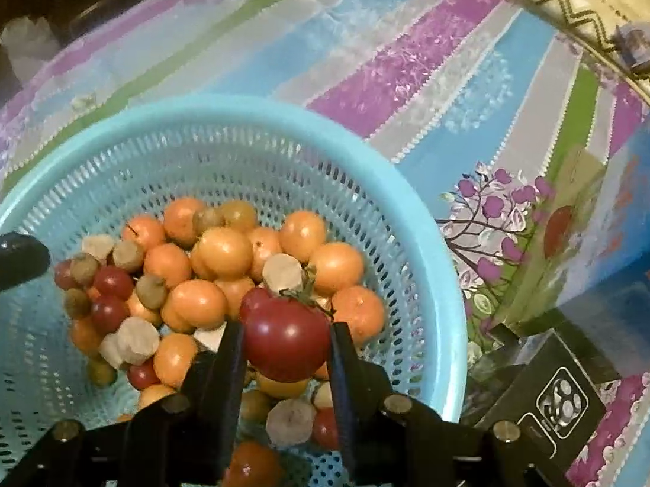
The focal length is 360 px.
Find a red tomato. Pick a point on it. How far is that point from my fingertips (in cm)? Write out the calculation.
Where the fingertips would meet: pixel (283, 349), depth ≈ 12.9 cm
Red tomato: pixel (285, 332), depth ≈ 10.7 cm
Forward = object depth − fingertip depth = 10.7 − 12.9 = -2.2 cm
Right of the fingertips ≈ 0.0 cm
Down from the fingertips ≈ -1.1 cm
Distance = √(forward² + right² + down²) = √((-2.2)² + 0.0² + (-1.1)²) = 2.5 cm
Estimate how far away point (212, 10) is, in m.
0.467
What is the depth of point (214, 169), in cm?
29.4
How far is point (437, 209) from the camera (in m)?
0.302
